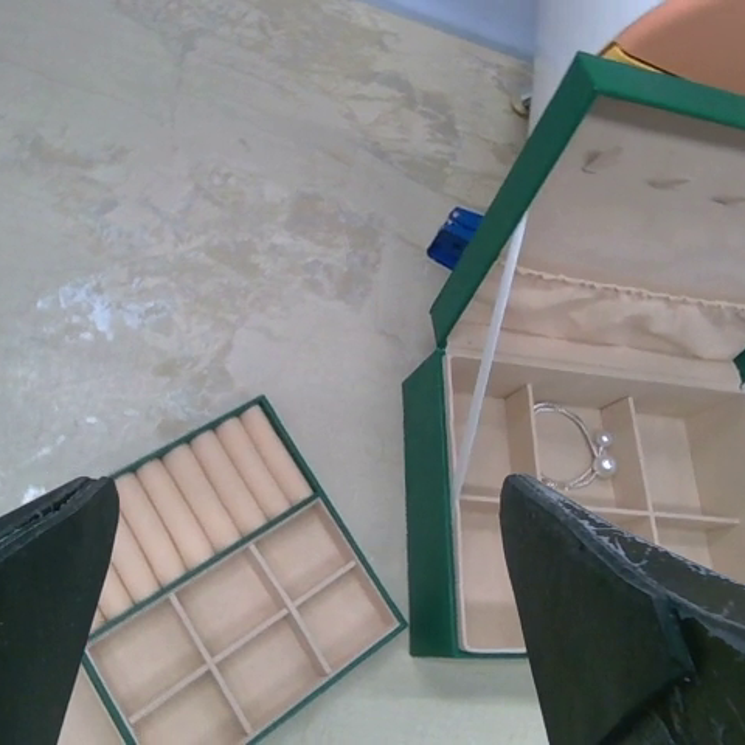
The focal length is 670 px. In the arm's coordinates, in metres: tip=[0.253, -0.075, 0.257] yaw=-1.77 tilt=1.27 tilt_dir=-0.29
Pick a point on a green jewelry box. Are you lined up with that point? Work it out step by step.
Green jewelry box: at (246, 606)
Spot straight below the gripper: (199, 601)
Error right in the picture ≈ 0.026 m
Error up in the picture ≈ -0.001 m
Picture right, in the arm's axes = (cos(yaw), sin(yaw)) = (cos(-1.77), sin(-1.77)) = (-0.198, -0.980)
Picture up, in the arm's axes = (-sin(yaw), cos(yaw)) = (0.980, -0.198)
Move = error right × picture right + error up × picture up = 0.026 × (-0.198, -0.980) + (-0.001) × (0.980, -0.198) = (-0.006, -0.025) m
Goal = tip + move = (0.253, -0.075) + (-0.006, -0.025) = (0.247, -0.100) m
Distance to move = √((-0.006)² + (-0.025)²) = 0.026 m
Lined up (within 0.02 m)? 0.026 ≥ 0.02, so no
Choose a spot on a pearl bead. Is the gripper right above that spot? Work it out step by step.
Pearl bead: at (607, 466)
Spot straight below the gripper: (199, 601)
Error right in the picture ≈ 0.261 m
Error up in the picture ≈ 0.093 m
Picture right, in the arm's axes = (cos(yaw), sin(yaw)) = (cos(-1.77), sin(-1.77)) = (-0.198, -0.980)
Picture up, in the arm's axes = (-sin(yaw), cos(yaw)) = (0.980, -0.198)
Move = error right × picture right + error up × picture up = 0.261 × (-0.198, -0.980) + 0.093 × (0.980, -0.198) = (0.039, -0.274) m
Goal = tip + move = (0.253, -0.075) + (0.039, -0.274) = (0.292, -0.349) m
Distance to move = √(0.039² + (-0.274)²) = 0.277 m
Lined up (within 0.02 m)? 0.277 ≥ 0.02, so no
